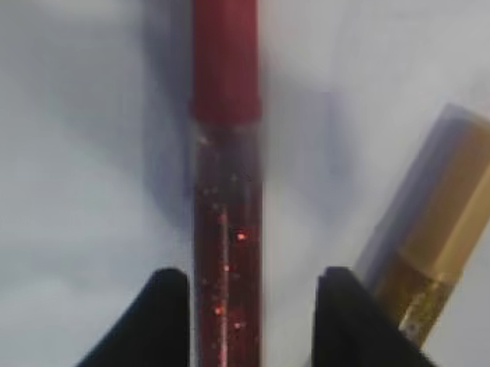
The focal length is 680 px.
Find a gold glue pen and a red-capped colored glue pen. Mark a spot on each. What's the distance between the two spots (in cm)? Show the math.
Gold glue pen: pixel (422, 274), depth: about 14.1 cm
Red-capped colored glue pen: pixel (226, 106), depth: about 12.6 cm
Gap across the image: about 5.2 cm
Depth gap = 14.1 - 12.6 = 1.5 cm
Distance = sqrt(gap across the image^2 + depth gap^2) = sqrt(5.2^2 + 1.5^2) = 5.4 cm
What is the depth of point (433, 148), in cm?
14.3
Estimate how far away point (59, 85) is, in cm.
13.1
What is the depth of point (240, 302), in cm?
13.9
